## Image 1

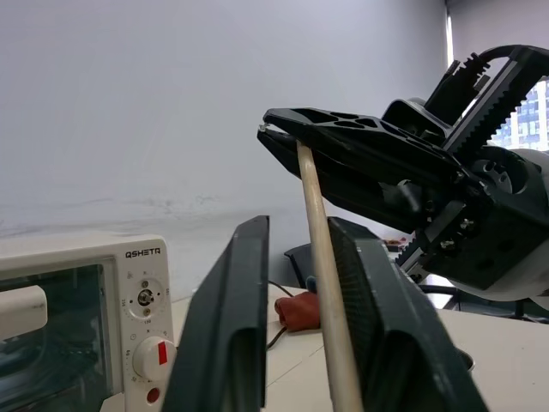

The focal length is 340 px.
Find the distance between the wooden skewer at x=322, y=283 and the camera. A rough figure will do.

It's 8 cm away.

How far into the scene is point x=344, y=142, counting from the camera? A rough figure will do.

Its depth is about 12 cm.

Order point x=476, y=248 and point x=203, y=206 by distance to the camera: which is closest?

The nearer one is point x=476, y=248.

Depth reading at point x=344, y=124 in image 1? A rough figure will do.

The depth is 12 cm.

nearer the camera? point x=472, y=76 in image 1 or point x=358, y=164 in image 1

Point x=358, y=164 in image 1 is nearer.

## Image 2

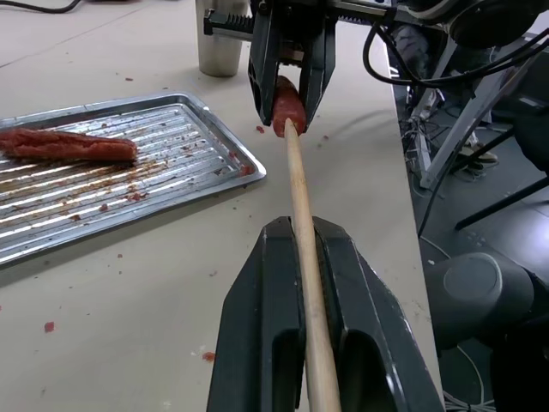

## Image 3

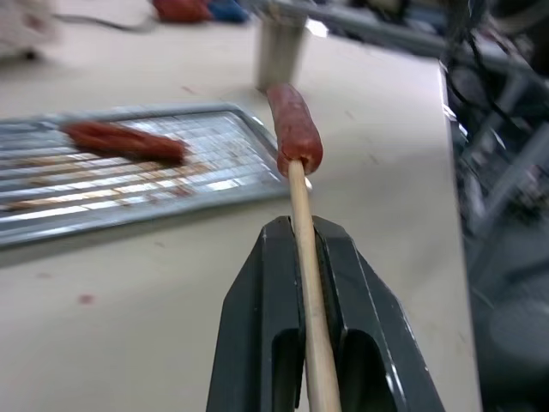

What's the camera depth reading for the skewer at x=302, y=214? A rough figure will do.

Roughly 9 cm.

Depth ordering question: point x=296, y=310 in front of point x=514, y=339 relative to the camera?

yes

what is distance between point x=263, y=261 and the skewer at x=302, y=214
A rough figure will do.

Around 2 cm, point to point.

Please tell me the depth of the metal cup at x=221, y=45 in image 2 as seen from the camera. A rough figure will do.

Its depth is about 38 cm.

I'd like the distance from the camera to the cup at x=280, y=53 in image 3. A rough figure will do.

Approximately 38 cm.

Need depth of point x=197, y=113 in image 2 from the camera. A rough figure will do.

Depth: 32 cm.

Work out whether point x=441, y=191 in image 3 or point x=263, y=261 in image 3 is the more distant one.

Point x=441, y=191 in image 3 is the farther one.

